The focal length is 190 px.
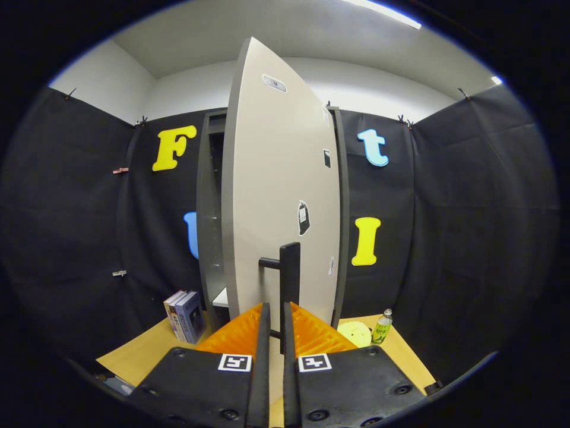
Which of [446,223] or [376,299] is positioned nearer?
[446,223]

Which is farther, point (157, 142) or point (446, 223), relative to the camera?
point (157, 142)

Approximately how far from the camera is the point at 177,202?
86.4 cm

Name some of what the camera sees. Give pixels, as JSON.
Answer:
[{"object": "door", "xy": [276, 178]}]

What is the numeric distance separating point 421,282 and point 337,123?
983 millimetres

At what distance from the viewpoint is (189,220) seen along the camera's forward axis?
0.863 metres

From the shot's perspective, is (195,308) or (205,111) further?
(205,111)

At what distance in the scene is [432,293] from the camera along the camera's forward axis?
694 mm

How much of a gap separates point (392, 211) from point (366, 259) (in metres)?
0.320

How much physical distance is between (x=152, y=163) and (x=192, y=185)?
0.314m

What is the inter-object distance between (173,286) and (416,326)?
137.0 cm

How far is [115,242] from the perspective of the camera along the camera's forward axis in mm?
742

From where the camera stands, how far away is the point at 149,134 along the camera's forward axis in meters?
0.859

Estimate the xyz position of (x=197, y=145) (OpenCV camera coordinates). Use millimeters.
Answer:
(-448, -412, 877)

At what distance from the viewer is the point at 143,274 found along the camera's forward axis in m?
0.820

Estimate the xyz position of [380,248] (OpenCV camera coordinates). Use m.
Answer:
(0.505, 0.204, 0.920)

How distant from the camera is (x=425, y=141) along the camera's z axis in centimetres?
82.4

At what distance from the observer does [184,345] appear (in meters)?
0.509
